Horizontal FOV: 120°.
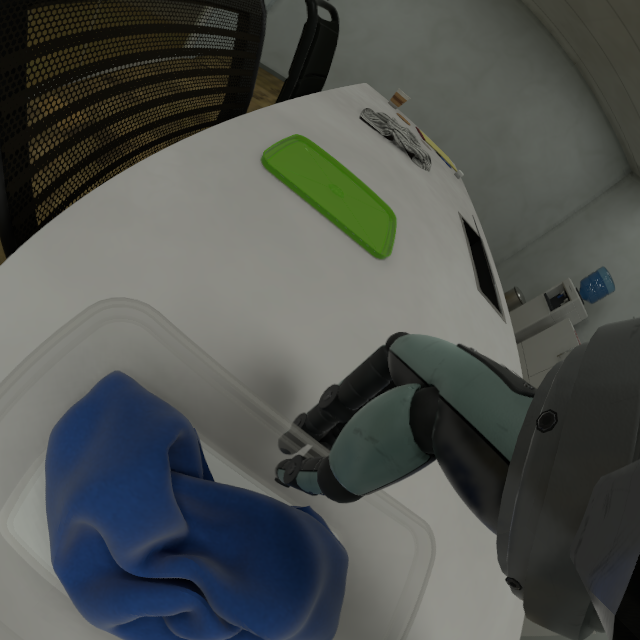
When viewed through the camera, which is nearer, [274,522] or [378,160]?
[274,522]

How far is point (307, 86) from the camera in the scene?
30.95 inches

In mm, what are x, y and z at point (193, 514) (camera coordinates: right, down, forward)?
(-62, 96, 120)

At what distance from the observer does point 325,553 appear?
0.409 feet

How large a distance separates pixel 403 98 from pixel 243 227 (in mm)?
1649

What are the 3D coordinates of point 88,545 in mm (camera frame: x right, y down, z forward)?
(-108, 105, 84)

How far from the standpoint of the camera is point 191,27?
0.227 metres

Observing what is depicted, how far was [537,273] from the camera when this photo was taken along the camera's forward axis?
3109 millimetres

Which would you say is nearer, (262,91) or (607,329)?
(607,329)

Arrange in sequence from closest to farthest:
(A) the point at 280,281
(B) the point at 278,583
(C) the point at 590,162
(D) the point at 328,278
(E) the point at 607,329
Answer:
1. (E) the point at 607,329
2. (B) the point at 278,583
3. (A) the point at 280,281
4. (D) the point at 328,278
5. (C) the point at 590,162

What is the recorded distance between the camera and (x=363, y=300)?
333mm

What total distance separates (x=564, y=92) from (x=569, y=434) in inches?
165.53

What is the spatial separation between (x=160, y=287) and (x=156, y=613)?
0.199m

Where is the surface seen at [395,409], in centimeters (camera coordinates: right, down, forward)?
(2.0, 2.3, 7.5)

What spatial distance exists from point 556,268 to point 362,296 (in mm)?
3808

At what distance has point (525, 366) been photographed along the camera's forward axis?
2223mm

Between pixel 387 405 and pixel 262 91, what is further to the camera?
pixel 262 91

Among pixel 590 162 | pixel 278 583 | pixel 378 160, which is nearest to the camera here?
pixel 278 583

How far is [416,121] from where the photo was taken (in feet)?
9.389

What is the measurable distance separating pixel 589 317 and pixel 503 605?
313.2 cm

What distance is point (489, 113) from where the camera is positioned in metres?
2.507

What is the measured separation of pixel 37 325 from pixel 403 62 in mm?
3750

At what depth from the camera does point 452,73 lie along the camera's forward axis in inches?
91.33
